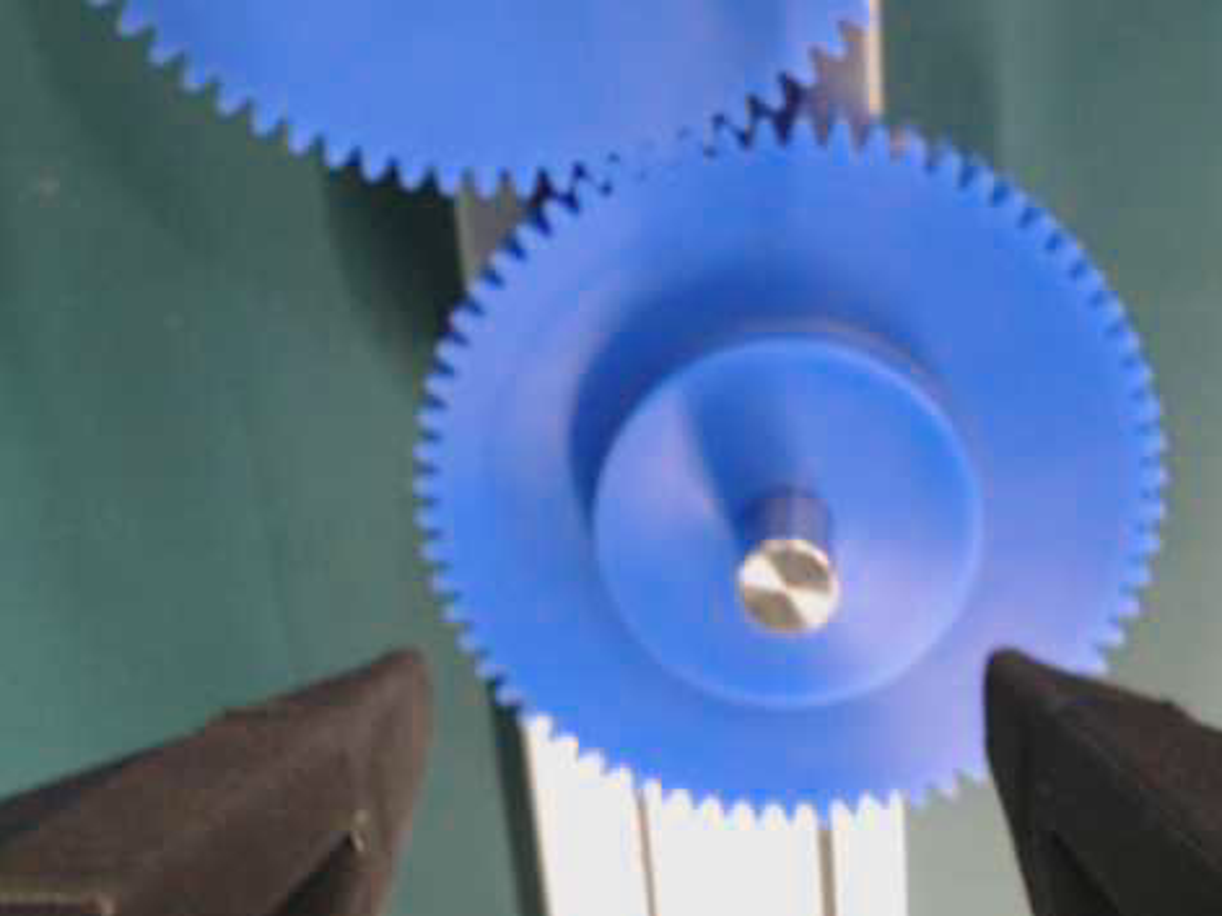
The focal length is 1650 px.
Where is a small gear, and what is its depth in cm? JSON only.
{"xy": [795, 416], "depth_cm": 21.1}
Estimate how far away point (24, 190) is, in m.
0.26
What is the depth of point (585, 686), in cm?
23.8
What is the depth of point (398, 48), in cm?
20.6
